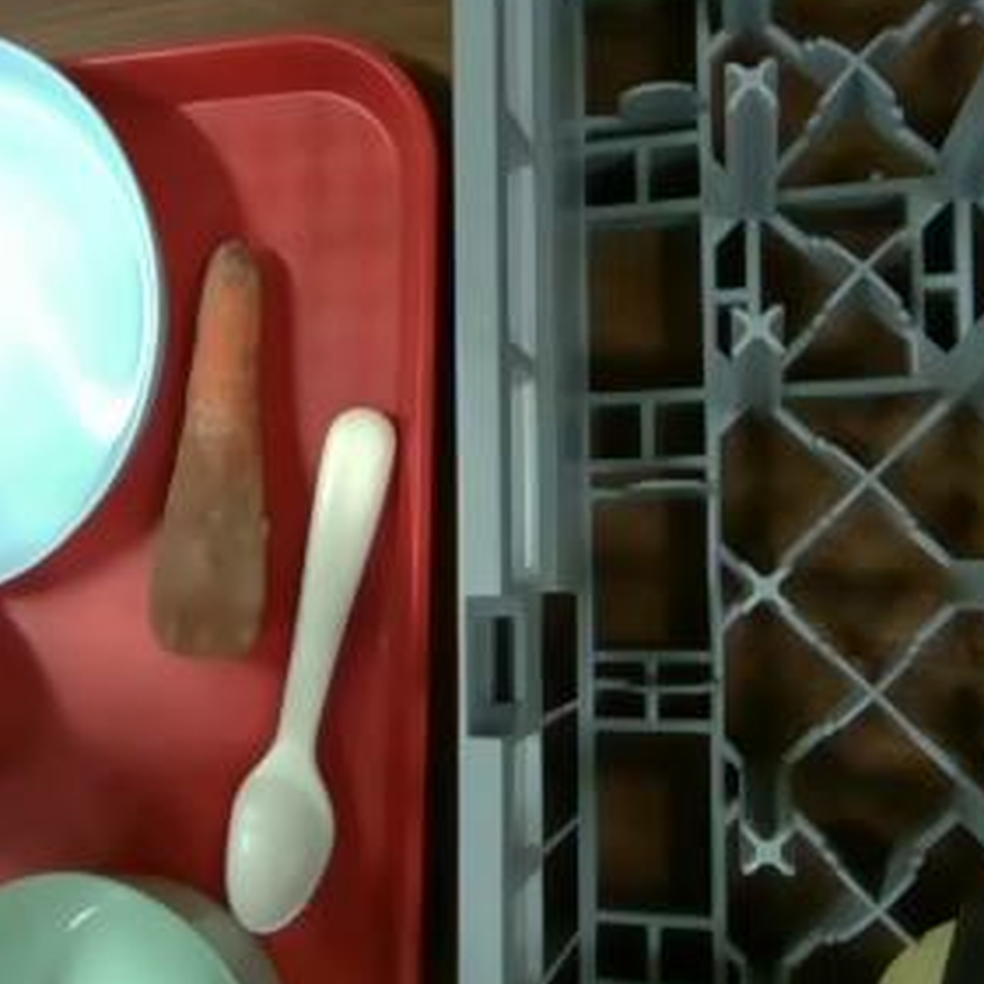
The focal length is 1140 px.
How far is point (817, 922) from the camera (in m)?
0.297
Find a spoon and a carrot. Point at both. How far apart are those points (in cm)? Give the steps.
Spoon: at (281, 817), depth ≈ 34.3 cm
Carrot: at (211, 565), depth ≈ 33.2 cm
Offset in the image plane ≈ 7.9 cm
Depth offset = 34.3 - 33.2 = 1.1 cm
Straight-line distance = √(offset in the image plane² + depth offset²) = √(7.9² + 1.1²) = 8.0 cm
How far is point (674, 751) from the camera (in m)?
0.314
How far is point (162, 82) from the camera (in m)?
0.371
